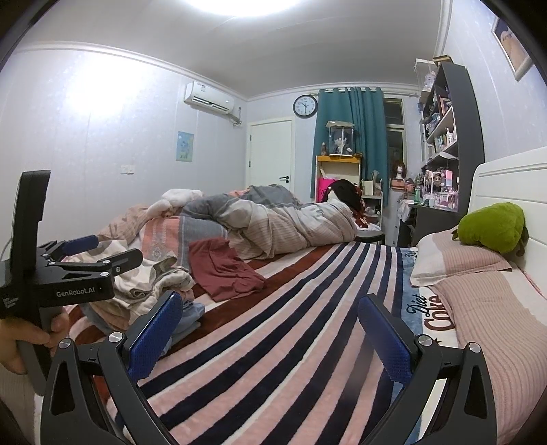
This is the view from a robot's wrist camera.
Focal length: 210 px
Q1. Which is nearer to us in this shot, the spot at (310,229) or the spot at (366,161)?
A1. spot at (310,229)

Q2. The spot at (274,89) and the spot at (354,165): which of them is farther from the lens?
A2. spot at (274,89)

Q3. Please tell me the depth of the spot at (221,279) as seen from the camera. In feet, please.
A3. 2.2

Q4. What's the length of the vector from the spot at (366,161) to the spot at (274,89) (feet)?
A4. 6.6

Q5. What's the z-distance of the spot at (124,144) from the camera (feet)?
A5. 5.9

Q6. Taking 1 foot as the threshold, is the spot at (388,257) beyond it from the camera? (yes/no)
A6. Yes

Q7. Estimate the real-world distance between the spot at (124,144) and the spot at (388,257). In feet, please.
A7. 8.7

